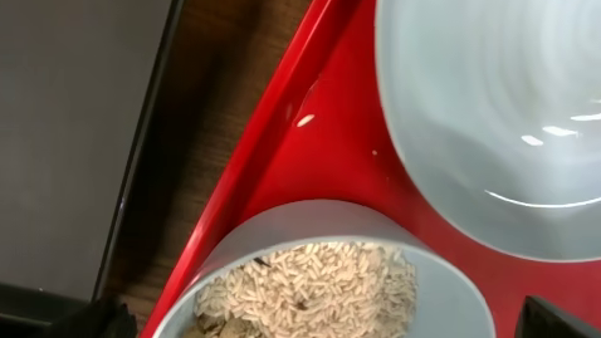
(1) What's the camera depth reading for the light blue plate at x=551, y=86? Answer in millimetres. Tell me briefly.
Solution: From the lens, the light blue plate at x=551, y=86 is about 150 millimeters away.
(2) What's the camera depth reading for point x=533, y=323? Answer in millimetres. Tell me briefly.
Solution: From the lens, point x=533, y=323 is about 85 millimeters away.
(3) What's the camera depth reading for point x=204, y=239? Answer in millimetres. Tell me briefly.
Solution: From the lens, point x=204, y=239 is about 152 millimeters away.
(4) What's the camera depth reading for point x=156, y=210? Answer in millimetres. Tell me briefly.
Solution: From the lens, point x=156, y=210 is about 162 millimeters away.
(5) What's the camera depth reading for point x=333, y=132? Answer in millimetres. Tell me briefly.
Solution: From the lens, point x=333, y=132 is about 152 millimeters away.
(6) What's the camera depth reading for point x=169, y=246? Answer in millimetres. Tell me briefly.
Solution: From the lens, point x=169, y=246 is about 169 millimeters away.
(7) What distance separates point x=154, y=274 from the camera? Answer in millimetres. Tell me briefly.
Solution: Looking through the camera, point x=154, y=274 is about 174 millimeters away.
